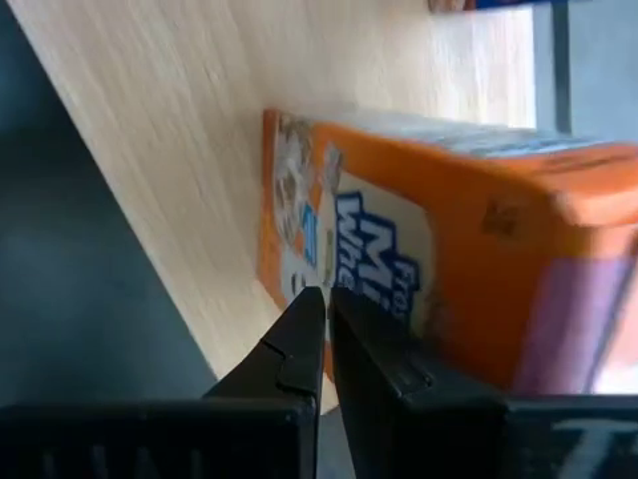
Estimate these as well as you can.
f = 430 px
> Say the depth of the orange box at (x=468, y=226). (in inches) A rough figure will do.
3 inches
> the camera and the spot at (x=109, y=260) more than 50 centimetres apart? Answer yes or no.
no
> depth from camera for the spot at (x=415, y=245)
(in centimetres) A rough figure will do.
9 centimetres
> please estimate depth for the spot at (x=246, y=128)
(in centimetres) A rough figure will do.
16 centimetres
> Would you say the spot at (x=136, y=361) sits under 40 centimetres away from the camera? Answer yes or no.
yes
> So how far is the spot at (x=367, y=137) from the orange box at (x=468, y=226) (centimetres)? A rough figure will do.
3 centimetres
